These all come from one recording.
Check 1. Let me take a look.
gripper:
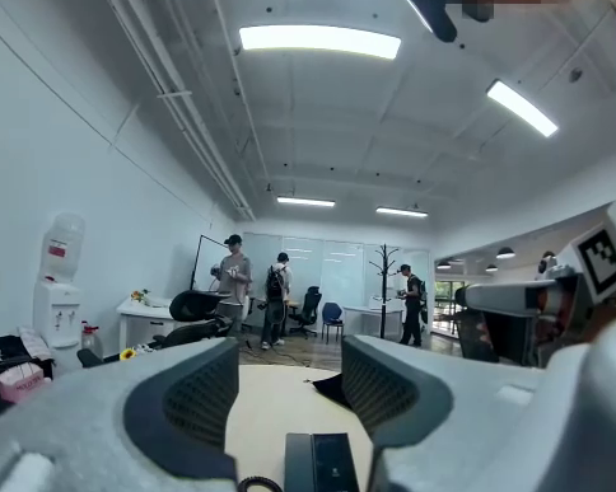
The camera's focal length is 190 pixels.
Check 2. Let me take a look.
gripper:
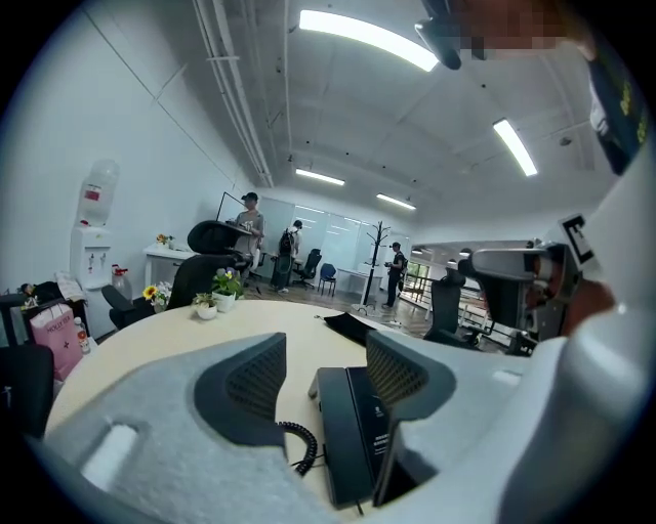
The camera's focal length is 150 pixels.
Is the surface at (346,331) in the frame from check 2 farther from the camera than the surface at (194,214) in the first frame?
no
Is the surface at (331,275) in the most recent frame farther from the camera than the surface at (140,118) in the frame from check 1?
yes
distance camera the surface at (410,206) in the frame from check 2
3.91m
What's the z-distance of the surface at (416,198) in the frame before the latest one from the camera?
4.79m
